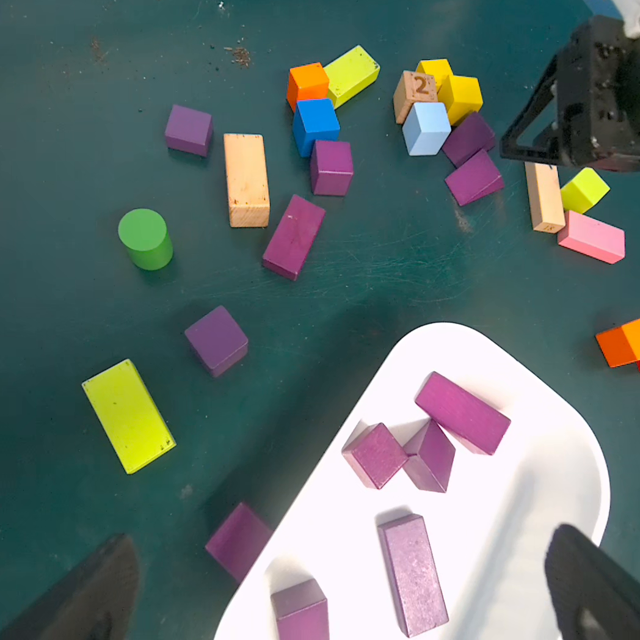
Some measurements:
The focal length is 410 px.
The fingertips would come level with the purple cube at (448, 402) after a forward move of 6.7 inches.
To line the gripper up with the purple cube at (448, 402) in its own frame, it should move 3.0 inches to the right and 4.1 inches down.
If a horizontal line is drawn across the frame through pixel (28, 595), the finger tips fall above it.
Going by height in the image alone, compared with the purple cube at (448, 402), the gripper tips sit lower.
